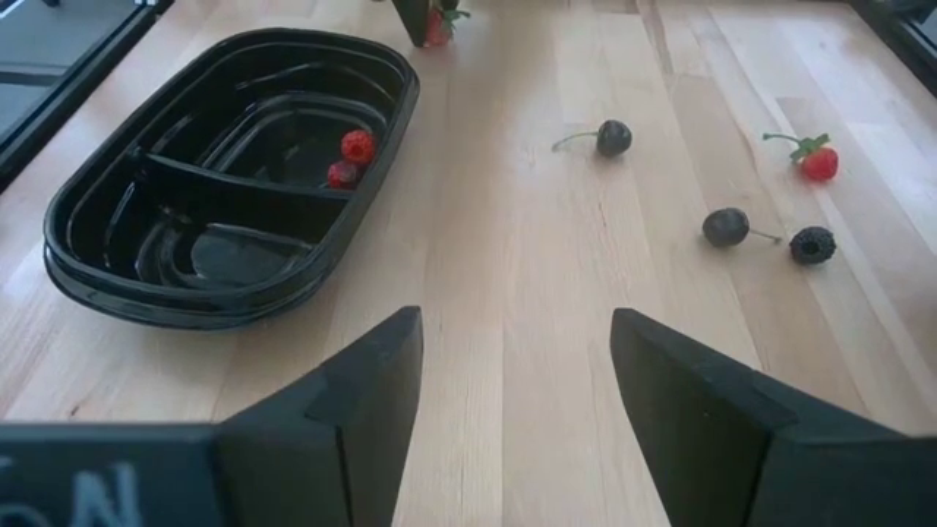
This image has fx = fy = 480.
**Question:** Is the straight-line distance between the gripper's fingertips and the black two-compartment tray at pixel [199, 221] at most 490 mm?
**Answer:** Yes.

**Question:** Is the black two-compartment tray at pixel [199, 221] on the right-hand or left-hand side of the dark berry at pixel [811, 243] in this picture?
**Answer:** Left.

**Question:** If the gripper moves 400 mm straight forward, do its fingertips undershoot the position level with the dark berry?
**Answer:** No.

